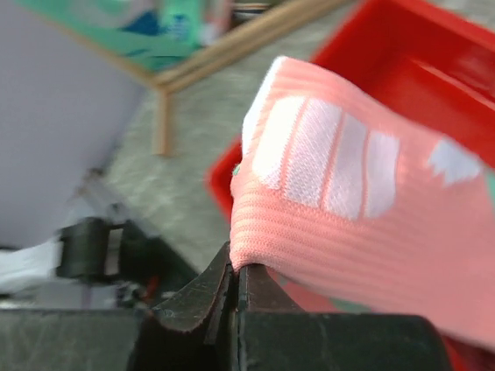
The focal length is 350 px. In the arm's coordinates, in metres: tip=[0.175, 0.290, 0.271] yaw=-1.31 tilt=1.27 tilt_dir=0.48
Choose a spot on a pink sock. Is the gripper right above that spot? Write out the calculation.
Pink sock: pixel (359, 201)
Going straight down, the gripper lands at: (394, 293)
Error right in the picture: about 0.045 m (measured parallel to the ground, though from here the point appears left of the landing spot)
Error up in the picture: about 0.022 m
Picture right, in the arm's axes = (cos(yaw), sin(yaw)) = (cos(-1.31), sin(-1.31)) = (0.258, -0.966)
Picture up, in the arm's axes = (-sin(yaw), cos(yaw)) = (0.966, 0.258)
Move = error right * picture right + error up * picture up = 0.045 * (0.258, -0.966) + 0.022 * (0.966, 0.258) = (0.033, -0.038) m
Goal = tip + move = (0.175, 0.290) + (0.033, -0.038) = (0.208, 0.252) m
Distance to move = sqrt(0.033^2 + (-0.038)^2) = 0.050 m
Lined up (within 0.02 m)? 0.050 >= 0.02, so no
